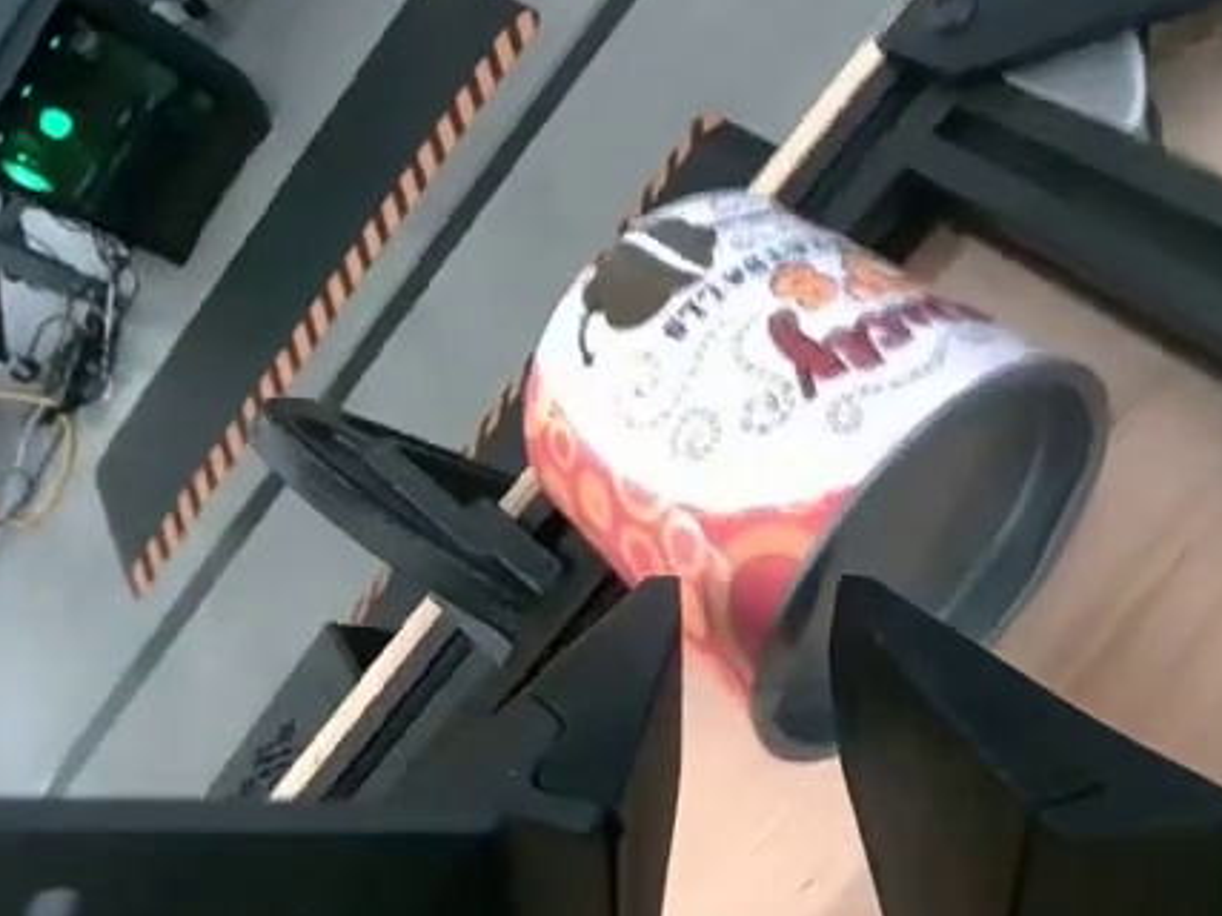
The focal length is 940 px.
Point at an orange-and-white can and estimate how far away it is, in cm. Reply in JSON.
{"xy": [788, 430], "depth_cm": 10.3}
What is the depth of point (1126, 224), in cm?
14.3
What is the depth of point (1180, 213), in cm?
13.6
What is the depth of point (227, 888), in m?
0.037
